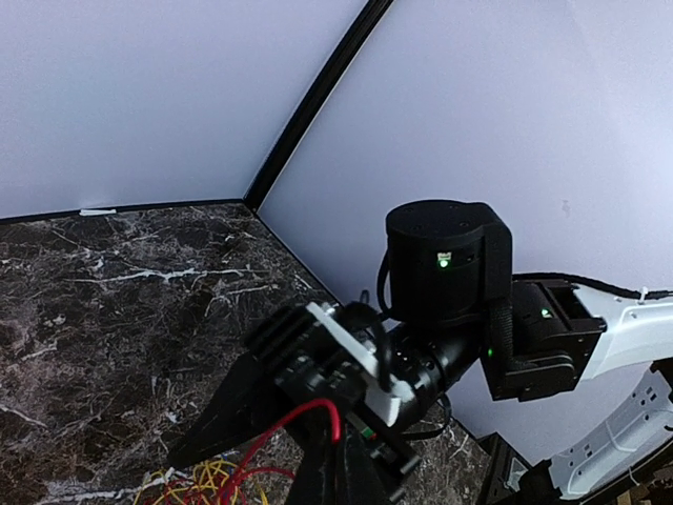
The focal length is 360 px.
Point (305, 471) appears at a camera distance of 2.8 in.
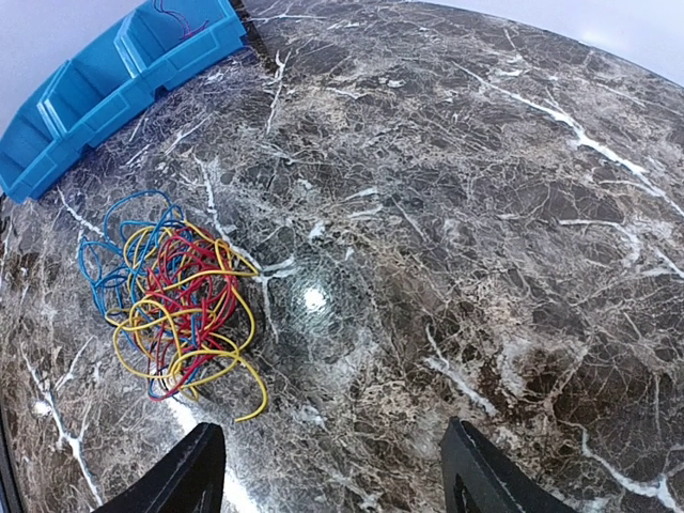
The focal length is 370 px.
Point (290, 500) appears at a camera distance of 6.5 in.
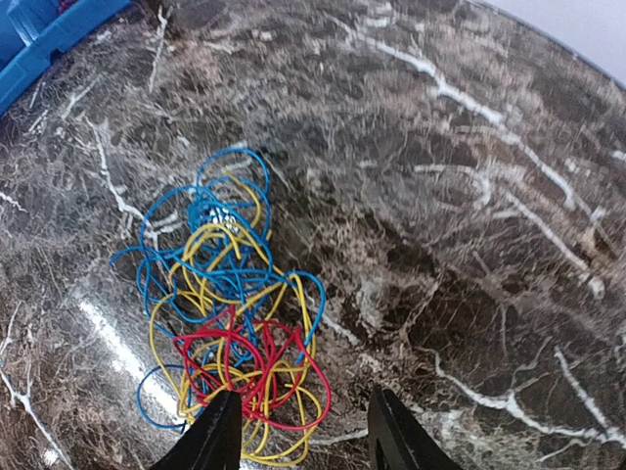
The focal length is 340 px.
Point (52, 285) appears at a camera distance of 9.5 in.
